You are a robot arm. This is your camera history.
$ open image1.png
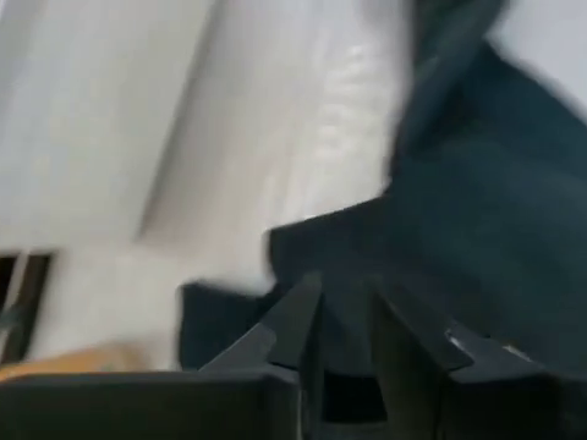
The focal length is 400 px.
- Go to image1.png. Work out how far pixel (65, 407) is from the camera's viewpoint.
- 3.6 centimeters.
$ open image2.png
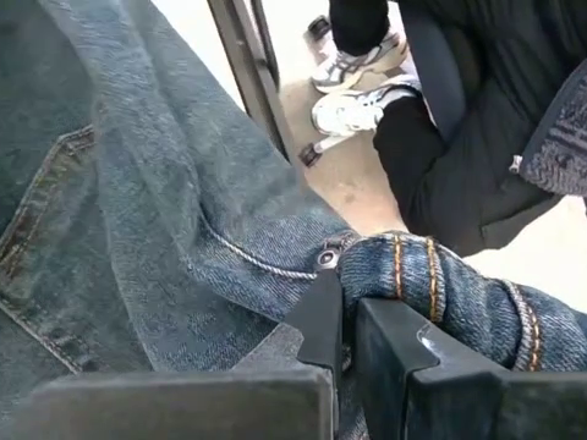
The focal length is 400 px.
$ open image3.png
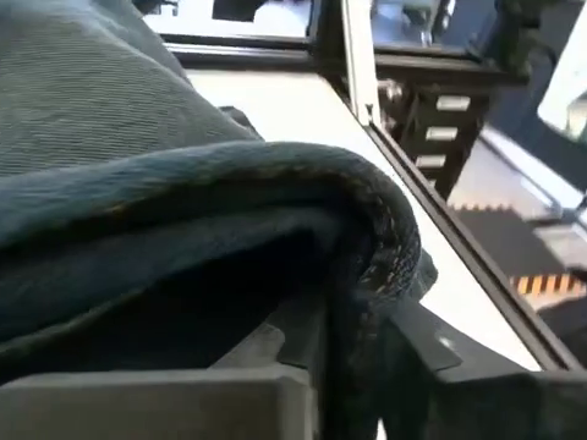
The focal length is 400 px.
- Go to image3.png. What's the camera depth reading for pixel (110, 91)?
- 10.7 centimeters.
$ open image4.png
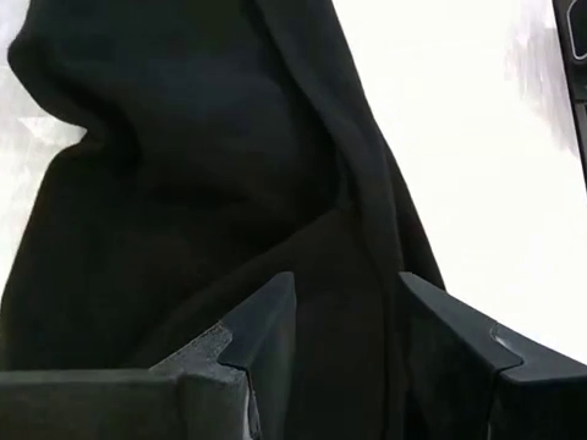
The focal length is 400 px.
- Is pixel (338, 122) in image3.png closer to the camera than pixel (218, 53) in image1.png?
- Yes.
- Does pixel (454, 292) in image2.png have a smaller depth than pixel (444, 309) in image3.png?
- Yes.
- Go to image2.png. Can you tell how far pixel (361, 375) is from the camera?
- 8.7 centimeters.
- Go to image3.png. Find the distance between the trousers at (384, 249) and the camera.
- 8.0 centimeters.
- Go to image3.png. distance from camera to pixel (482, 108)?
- 49.8 centimeters.
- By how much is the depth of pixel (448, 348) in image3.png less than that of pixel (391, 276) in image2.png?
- 2.7 centimeters.
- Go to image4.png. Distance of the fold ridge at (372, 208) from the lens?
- 19.1 centimeters.
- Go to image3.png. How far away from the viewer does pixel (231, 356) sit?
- 6.3 centimeters.
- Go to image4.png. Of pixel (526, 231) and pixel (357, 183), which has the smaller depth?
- Pixel (357, 183).
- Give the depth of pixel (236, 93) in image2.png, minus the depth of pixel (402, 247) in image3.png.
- 14.6 centimeters.
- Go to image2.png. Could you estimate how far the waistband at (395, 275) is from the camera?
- 9.0 centimeters.
